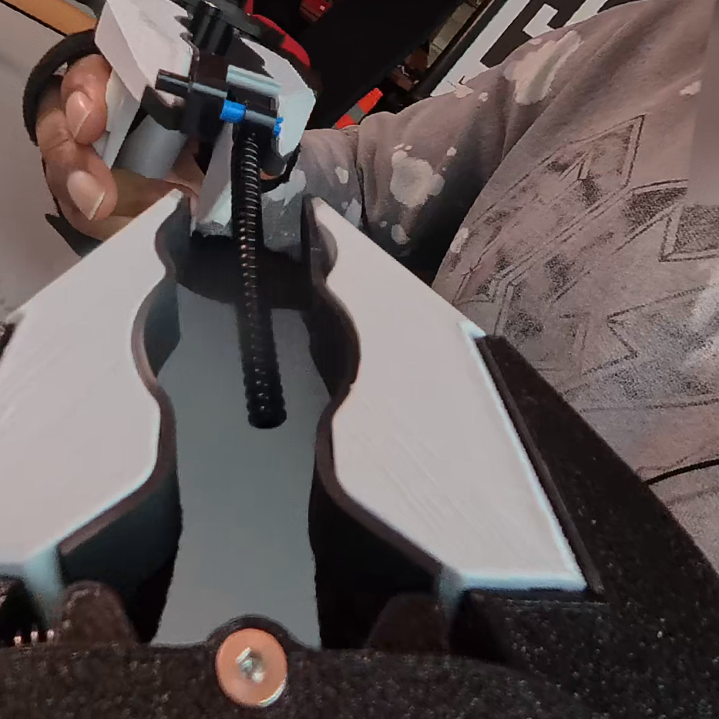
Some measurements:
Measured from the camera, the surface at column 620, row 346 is 27.2 cm away.
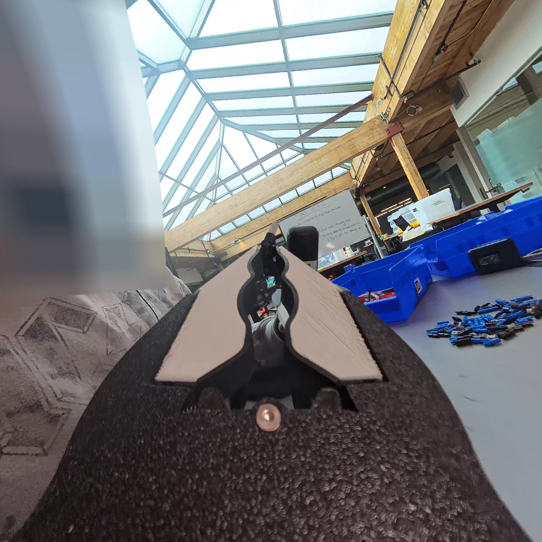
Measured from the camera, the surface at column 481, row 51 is 392.9 cm away.
